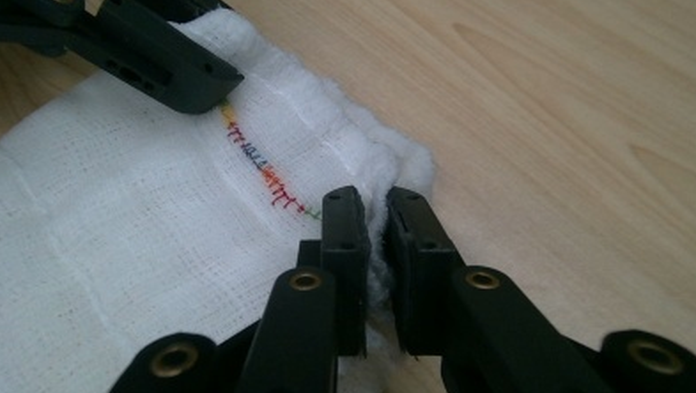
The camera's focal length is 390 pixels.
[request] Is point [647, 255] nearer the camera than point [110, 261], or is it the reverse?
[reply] point [110, 261]
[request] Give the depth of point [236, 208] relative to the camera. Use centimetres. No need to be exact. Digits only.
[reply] 10
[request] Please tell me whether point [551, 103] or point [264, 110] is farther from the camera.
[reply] point [551, 103]
